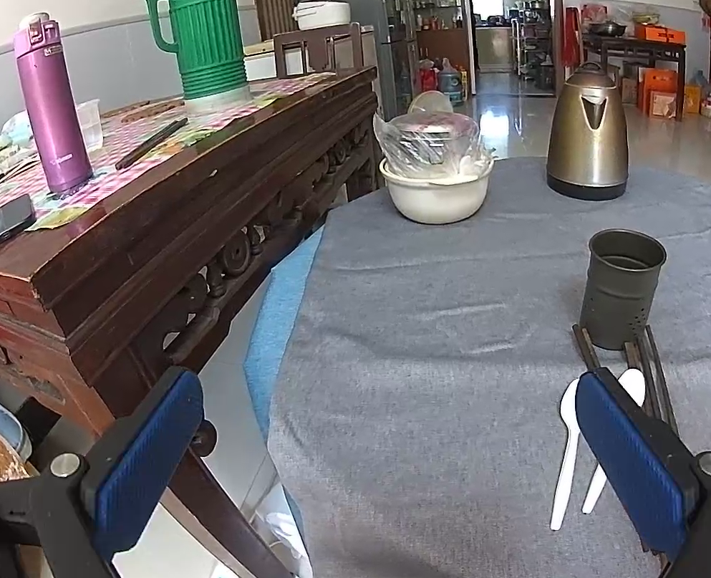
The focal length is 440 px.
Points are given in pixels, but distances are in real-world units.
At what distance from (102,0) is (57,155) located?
1302mm

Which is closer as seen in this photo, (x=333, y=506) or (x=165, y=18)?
(x=333, y=506)

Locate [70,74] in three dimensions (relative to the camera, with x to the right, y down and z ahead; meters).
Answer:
(-0.986, -0.688, 1.129)

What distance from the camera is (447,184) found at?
0.606m

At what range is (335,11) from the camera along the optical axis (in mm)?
2093

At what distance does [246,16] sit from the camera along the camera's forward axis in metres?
2.125

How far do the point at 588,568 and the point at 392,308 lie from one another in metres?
0.352

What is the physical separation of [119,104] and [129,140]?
3.408 ft

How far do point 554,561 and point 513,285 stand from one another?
0.340 m

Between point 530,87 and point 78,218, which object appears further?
point 530,87

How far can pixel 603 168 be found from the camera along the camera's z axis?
638mm

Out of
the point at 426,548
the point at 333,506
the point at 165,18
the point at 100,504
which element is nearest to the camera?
the point at 100,504

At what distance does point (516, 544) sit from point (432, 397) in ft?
0.530

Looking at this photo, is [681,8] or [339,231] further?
[681,8]

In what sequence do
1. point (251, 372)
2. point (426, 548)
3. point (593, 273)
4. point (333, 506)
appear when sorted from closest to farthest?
1. point (426, 548)
2. point (333, 506)
3. point (593, 273)
4. point (251, 372)

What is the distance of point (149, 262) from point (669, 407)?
0.507 meters

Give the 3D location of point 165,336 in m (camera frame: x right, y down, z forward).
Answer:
(-0.198, 0.053, 0.429)

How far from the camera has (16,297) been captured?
0.964 feet

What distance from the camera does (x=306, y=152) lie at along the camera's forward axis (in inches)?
27.92

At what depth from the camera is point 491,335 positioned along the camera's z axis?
447 millimetres

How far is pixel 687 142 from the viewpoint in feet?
8.508

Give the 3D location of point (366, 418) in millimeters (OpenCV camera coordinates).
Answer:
(9, 117, 384)

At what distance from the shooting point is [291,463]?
354mm
